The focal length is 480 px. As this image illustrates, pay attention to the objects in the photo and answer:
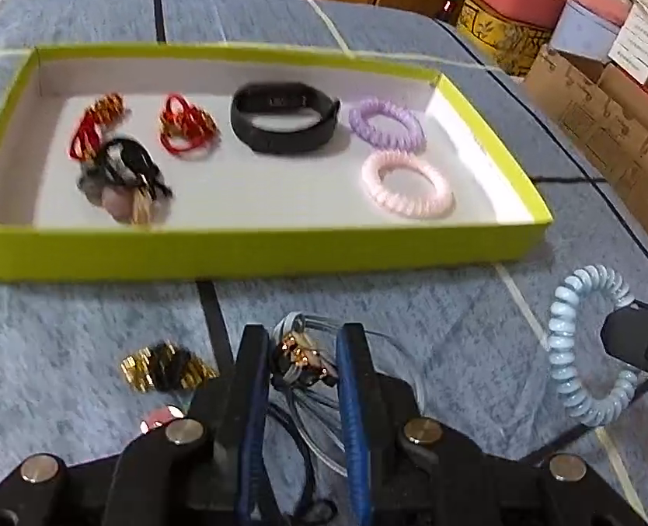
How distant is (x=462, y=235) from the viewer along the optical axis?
0.712ft

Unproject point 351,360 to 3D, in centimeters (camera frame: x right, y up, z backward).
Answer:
(0.6, -2.2, -10.5)

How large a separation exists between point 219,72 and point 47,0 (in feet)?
0.713

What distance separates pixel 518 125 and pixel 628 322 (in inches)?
10.58

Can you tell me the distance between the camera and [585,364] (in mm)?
219

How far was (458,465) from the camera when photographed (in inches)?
2.88

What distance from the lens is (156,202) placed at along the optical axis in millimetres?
213

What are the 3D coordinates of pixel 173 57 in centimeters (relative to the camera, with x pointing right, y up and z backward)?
(-9.1, 12.3, -25.9)

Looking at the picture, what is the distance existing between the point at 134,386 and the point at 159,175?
0.107m

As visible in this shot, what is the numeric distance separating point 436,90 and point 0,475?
342mm

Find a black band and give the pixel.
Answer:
(283,116)

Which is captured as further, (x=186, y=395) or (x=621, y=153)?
(x=621, y=153)

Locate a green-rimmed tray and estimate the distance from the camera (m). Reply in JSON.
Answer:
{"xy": [254, 256], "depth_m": 0.189}

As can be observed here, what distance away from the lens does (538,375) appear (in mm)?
207

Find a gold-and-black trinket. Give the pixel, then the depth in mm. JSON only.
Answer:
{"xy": [165, 369], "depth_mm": 157}

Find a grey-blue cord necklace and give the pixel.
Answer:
(308, 365)

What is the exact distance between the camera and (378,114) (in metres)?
0.315

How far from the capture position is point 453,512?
63mm

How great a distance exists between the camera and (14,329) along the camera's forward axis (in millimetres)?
154

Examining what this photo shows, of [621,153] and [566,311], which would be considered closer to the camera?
[566,311]

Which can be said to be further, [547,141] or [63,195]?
[547,141]

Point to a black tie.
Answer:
(126, 163)
